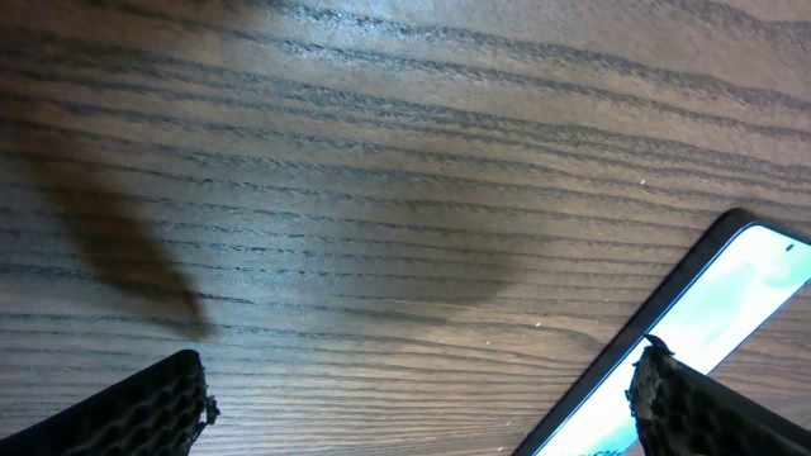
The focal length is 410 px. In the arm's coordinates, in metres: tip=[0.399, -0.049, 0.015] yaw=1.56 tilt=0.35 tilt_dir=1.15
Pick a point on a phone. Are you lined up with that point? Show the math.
Phone: at (741, 272)
Spot straight below the gripper: (375, 302)
Gap right in the image: about 0.141 m
Gap up in the image: about -0.017 m, ignoring height (the point only appears above the landing spot because of the viewpoint)
Image right, in the arm's axes = (cos(yaw), sin(yaw)) = (cos(1.56), sin(1.56)) = (0.011, 1.000)
Image up, in the arm's axes = (-sin(yaw), cos(yaw)) = (-1.000, 0.011)
Move = gap right * image right + gap up * image up = 0.141 * (0.011, 1.000) + (-0.017) * (-1.000, 0.011) = (0.019, 0.141) m
Goal = tip + move = (0.399, -0.049) + (0.019, 0.141) = (0.418, 0.092) m
Distance to move = sqrt(0.019^2 + 0.141^2) = 0.142 m
Lined up (within 0.02 m)? 0.142 >= 0.02, so no
